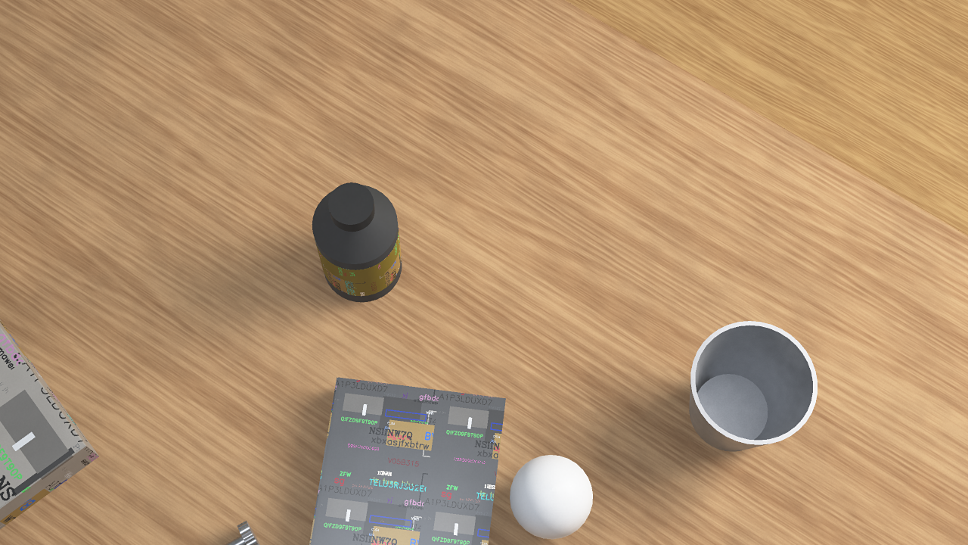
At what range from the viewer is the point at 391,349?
994mm

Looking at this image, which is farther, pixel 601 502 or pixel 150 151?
pixel 150 151

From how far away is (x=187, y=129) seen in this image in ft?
3.44

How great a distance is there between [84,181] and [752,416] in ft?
1.73

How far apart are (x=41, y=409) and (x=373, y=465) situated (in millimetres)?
231

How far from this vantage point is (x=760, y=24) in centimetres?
210.3

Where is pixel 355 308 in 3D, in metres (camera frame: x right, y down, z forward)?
(-0.095, 0.026, 1.004)

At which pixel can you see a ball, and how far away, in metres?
(550, 496), 0.905 metres

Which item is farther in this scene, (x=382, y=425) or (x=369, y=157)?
(x=369, y=157)

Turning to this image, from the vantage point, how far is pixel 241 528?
929mm

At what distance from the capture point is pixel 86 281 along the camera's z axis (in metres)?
1.01

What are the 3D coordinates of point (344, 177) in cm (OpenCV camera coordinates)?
(-10.6, -7.2, 103.8)

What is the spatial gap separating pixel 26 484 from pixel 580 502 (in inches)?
14.68

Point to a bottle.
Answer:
(358, 242)

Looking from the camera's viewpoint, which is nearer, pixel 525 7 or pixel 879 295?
pixel 879 295

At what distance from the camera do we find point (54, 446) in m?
0.93

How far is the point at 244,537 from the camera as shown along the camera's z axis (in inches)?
36.41

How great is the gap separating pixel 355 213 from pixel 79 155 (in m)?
0.27

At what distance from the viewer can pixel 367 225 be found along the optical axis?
907 mm
